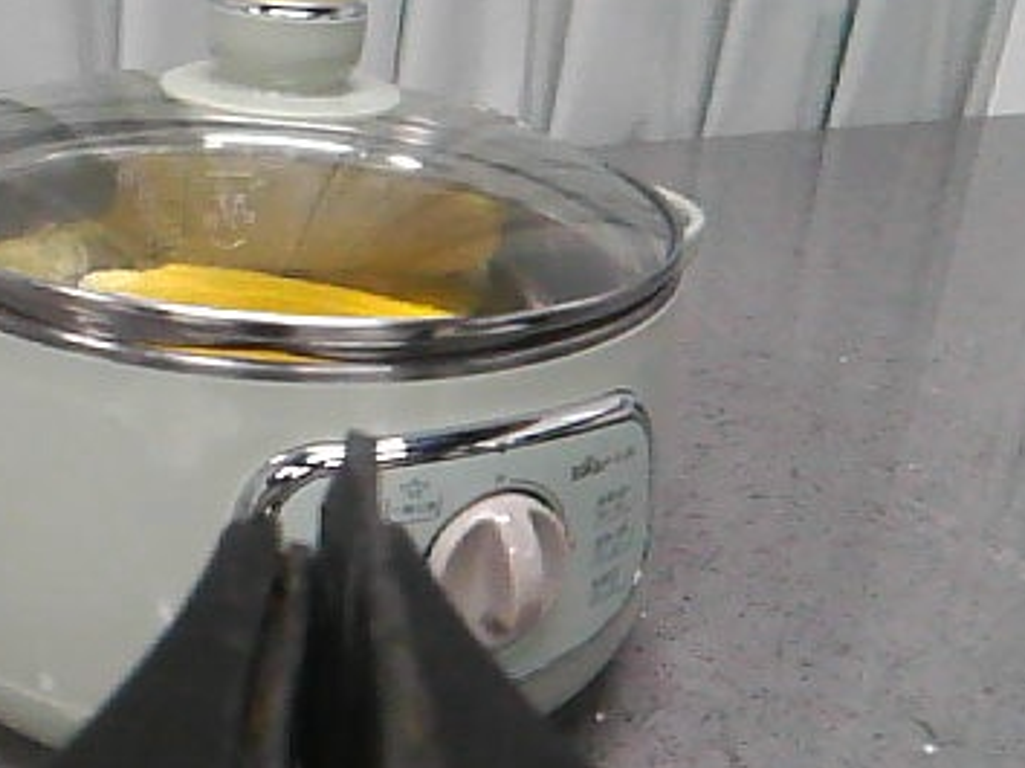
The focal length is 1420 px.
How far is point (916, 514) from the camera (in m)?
0.550
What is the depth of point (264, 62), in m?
0.389
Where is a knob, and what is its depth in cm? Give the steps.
Location: (499, 552)
Opposite edges: (470, 505), (542, 613)
Span in the image = sqrt((542 - 470)**2 + (613 - 505)**2) = 130 px
Real span ~ 3.2 cm
Depth = focal length * real span / span in the image = 1420 * 3.2 / 130 = 35.0 cm
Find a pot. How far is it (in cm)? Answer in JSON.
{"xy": [204, 363], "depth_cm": 31.7}
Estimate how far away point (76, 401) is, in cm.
32.7
